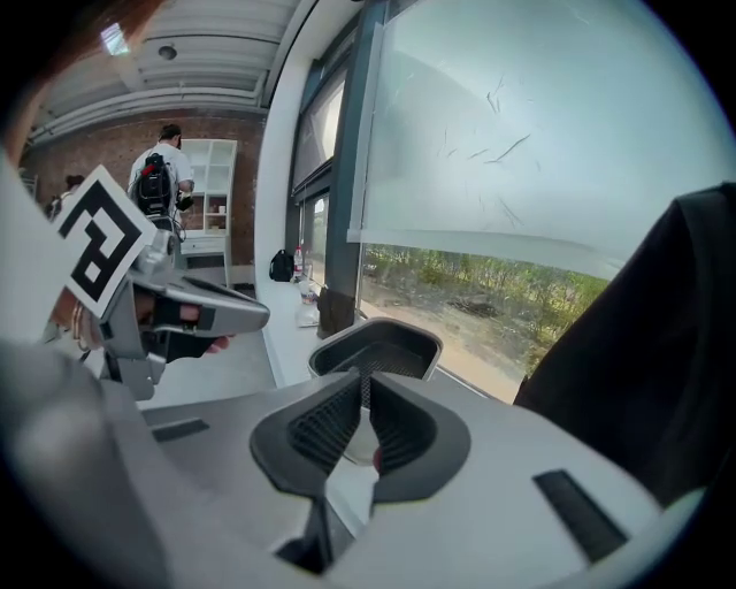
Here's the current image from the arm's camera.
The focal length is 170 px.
Q1. Checking: how far is the shelves near [216, 205] from pixel [522, 283] in millimeters? No need to be exact. Digits only.
A1. 2480

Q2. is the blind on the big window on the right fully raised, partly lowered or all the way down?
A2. partly lowered

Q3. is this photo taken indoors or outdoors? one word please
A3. indoors

Q4. How far does pixel [270, 227] lie from the point of view of this shot in millimeters? No need to be exact. Digits only.
A4. 1211

Q5. Could you check which is nearer to the camera, pixel [292, 374] or the shelves near [216, 205]?
A5. pixel [292, 374]

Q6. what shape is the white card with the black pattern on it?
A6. square, tilted like a diamond

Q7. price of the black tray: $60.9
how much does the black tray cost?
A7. the black tray costs $60.9.

